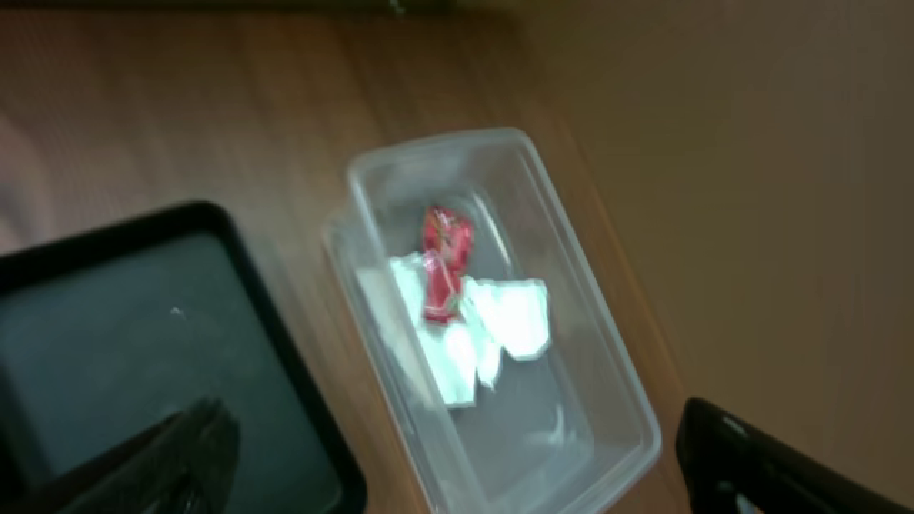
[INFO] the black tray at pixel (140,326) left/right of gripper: Left
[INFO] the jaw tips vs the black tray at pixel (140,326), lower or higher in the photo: Lower
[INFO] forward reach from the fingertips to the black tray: 0.21 m
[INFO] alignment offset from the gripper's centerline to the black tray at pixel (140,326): Left by 0.24 m, down by 0.13 m
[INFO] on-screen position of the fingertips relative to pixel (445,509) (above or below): Above
